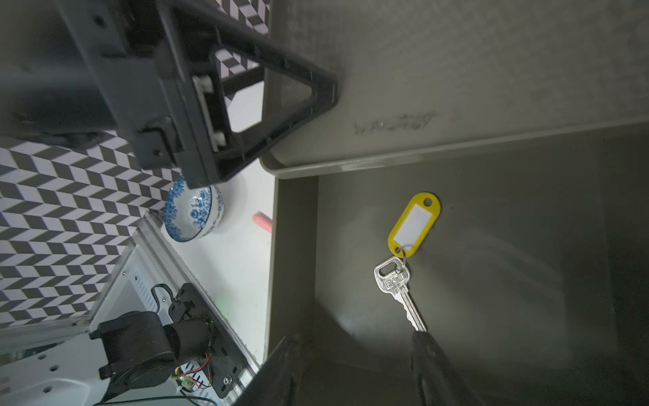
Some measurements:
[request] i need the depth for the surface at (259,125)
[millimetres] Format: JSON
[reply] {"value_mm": 136}
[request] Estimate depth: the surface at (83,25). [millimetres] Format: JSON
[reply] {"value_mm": 83}
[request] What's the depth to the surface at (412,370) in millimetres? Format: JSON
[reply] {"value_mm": 199}
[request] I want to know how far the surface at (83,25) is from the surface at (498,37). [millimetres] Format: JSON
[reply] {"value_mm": 186}
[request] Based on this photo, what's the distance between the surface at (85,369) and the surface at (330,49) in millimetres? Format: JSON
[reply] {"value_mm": 419}
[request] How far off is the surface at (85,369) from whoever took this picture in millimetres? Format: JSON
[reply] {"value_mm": 269}
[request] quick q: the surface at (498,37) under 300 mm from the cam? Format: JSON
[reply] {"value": true}
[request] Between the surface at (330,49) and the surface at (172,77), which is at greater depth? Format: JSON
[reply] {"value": "surface at (330,49)"}
